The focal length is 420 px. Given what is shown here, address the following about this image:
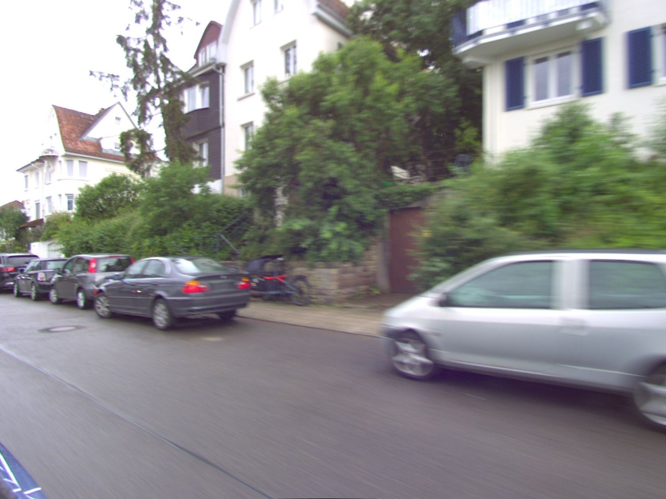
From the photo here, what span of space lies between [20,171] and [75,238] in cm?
3199

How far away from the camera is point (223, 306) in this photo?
8029 mm

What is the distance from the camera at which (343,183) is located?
10843mm

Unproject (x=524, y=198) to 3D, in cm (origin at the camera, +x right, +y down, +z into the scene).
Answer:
(387, -101, 844)

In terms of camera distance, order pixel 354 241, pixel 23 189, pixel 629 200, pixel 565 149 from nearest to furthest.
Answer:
1. pixel 629 200
2. pixel 565 149
3. pixel 354 241
4. pixel 23 189

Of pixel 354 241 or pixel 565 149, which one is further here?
pixel 354 241

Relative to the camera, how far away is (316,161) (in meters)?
10.5

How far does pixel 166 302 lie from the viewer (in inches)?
313

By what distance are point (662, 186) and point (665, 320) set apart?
5299 millimetres

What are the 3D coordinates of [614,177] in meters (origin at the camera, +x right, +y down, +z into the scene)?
(5.21, -1.30, 7.76)

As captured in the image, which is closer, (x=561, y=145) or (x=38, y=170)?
(x=561, y=145)

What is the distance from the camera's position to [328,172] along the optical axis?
408 inches

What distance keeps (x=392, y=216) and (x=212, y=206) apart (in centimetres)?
796

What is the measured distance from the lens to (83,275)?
37.7ft

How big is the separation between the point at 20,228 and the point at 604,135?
147 ft

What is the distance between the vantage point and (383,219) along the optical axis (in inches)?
492

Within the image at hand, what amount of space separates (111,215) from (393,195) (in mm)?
17968

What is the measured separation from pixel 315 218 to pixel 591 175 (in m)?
6.22

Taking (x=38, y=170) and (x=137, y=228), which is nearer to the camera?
(x=137, y=228)

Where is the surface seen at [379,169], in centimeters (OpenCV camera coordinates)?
(150, -251, 1345)

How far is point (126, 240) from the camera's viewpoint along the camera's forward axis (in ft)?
58.1

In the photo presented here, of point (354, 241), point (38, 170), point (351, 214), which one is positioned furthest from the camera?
point (38, 170)

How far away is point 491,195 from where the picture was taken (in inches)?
332
